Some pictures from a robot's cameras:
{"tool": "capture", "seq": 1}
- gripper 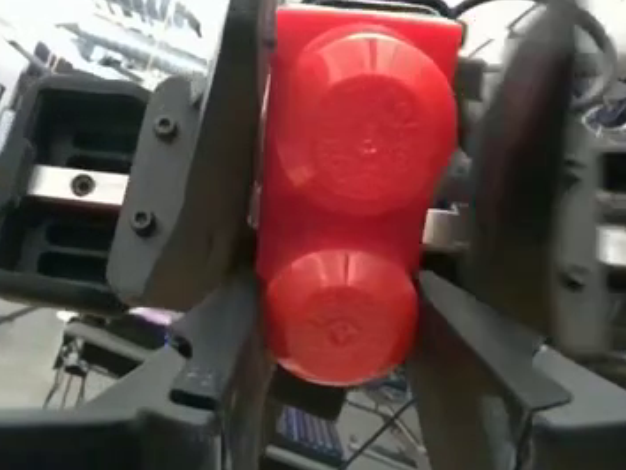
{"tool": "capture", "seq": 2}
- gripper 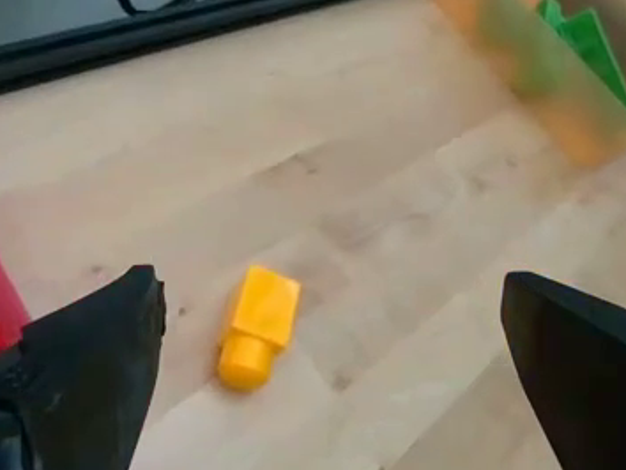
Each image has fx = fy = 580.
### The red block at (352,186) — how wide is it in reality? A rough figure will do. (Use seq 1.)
Maybe 3 cm.

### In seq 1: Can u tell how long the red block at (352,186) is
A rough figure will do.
around 6 cm

